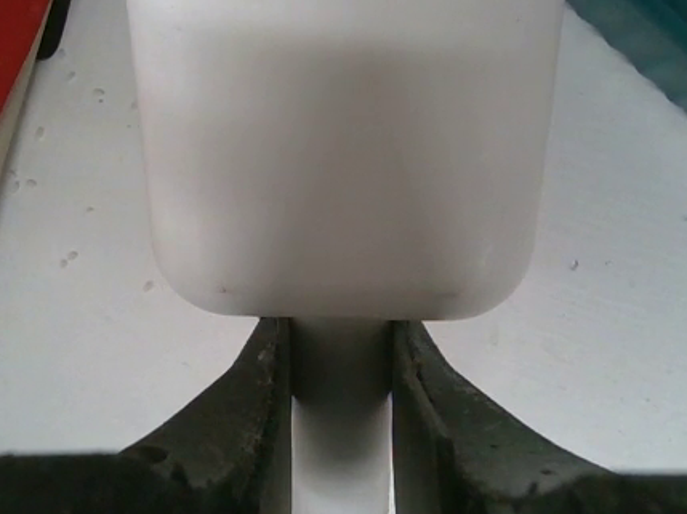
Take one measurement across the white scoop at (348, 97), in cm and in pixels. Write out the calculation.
Real span ≈ 6.9 cm
Opposite edges: (140, 97), (550, 97)
Span in pixels = 550 - 140 = 410 px
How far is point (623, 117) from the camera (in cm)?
24.2
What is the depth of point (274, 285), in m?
0.110
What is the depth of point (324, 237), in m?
0.107
